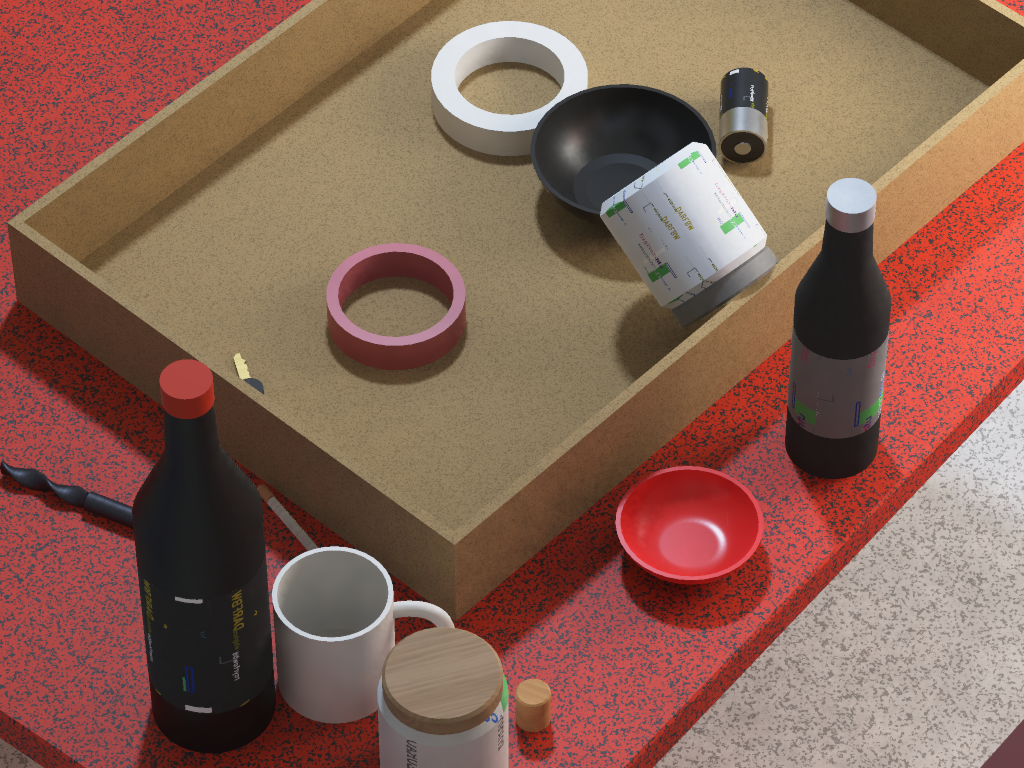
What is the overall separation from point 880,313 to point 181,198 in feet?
1.731

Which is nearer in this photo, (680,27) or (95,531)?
(95,531)

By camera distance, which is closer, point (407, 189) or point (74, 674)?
point (74, 674)

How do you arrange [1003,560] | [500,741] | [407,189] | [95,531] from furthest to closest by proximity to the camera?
[1003,560]
[407,189]
[95,531]
[500,741]

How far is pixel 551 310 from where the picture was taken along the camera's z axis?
9.529 feet

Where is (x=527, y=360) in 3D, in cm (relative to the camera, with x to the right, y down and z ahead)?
(1.0, -1.5, 287.5)

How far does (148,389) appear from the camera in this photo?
285.3 cm

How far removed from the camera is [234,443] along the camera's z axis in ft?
9.221

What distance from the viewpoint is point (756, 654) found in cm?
274.7

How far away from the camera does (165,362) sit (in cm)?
281.4

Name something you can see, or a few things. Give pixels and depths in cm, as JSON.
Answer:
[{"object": "cylinder", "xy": [533, 705], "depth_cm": 265.8}, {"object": "bowl", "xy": [610, 143], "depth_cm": 299.4}]

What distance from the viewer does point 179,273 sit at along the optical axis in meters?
2.927

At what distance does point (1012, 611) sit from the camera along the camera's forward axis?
3.548 m

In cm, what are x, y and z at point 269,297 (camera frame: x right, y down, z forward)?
(-16.1, -5.7, 291.2)

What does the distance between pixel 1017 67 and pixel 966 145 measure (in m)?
0.064

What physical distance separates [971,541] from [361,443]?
907mm

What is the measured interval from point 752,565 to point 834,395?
4.70 inches

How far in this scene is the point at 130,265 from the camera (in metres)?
2.932
